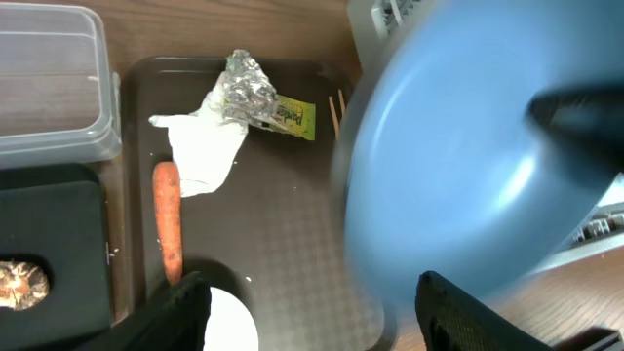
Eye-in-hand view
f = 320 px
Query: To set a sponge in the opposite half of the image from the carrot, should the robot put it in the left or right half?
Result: Right
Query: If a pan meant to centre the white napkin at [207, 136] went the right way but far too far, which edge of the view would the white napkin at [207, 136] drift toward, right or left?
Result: Right
